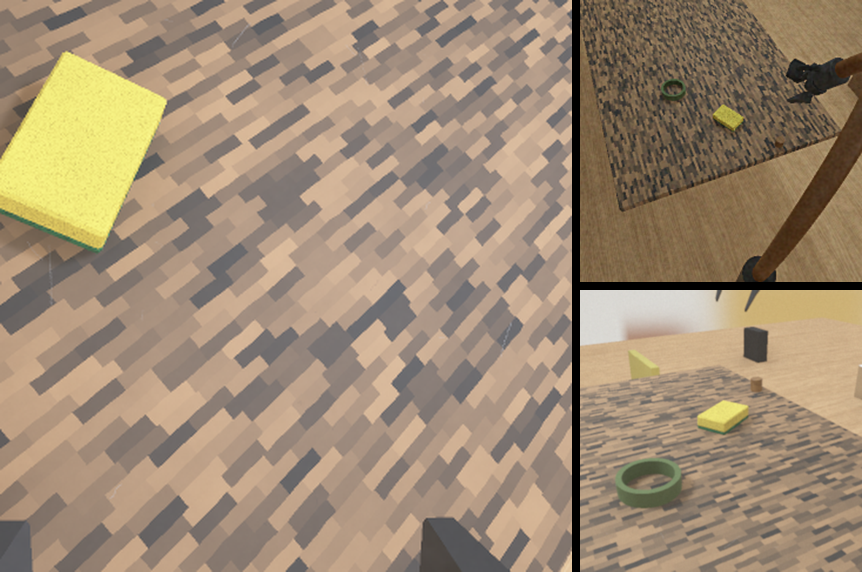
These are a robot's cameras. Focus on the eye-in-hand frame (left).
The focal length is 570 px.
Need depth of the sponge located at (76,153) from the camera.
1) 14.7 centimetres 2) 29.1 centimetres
2

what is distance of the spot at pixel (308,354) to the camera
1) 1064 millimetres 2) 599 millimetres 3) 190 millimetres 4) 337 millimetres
4

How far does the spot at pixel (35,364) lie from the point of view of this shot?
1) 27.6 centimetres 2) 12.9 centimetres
1

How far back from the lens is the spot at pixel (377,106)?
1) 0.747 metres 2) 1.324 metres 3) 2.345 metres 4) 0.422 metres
4

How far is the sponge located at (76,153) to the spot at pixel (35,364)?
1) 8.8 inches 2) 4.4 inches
2

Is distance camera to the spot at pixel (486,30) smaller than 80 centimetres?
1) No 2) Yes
2

